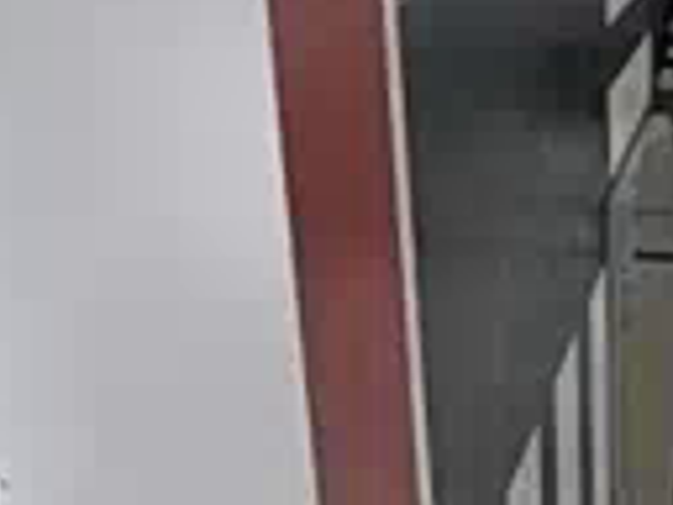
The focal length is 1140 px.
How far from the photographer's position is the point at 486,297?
4.324 m

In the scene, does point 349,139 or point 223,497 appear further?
point 349,139

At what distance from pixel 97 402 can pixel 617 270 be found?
6.733 meters

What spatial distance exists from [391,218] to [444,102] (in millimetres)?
581

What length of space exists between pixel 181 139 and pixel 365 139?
268.8 cm

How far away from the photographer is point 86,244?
1.445 feet

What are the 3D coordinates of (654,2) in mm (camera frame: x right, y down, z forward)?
(2418, -1896, 8357)

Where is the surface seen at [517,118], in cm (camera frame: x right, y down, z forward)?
(75.8, -55.8, 466.4)

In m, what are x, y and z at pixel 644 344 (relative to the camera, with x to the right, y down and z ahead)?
(2.181, 0.650, 7.946)

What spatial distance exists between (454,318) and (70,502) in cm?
356.1

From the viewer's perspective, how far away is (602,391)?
21.869ft

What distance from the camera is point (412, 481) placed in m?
3.634

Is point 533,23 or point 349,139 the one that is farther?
point 533,23

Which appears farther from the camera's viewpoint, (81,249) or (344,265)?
(344,265)

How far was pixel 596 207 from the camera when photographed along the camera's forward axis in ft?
20.917

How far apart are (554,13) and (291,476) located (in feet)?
16.003

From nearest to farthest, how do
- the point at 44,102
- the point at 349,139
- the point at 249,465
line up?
1. the point at 44,102
2. the point at 249,465
3. the point at 349,139

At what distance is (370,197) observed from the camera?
321.5cm

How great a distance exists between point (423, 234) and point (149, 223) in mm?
3165

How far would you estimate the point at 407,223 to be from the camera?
3.440 metres

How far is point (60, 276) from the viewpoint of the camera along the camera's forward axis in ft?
1.410

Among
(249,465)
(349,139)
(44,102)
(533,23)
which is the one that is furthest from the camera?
(533,23)

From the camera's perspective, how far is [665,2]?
8797 mm
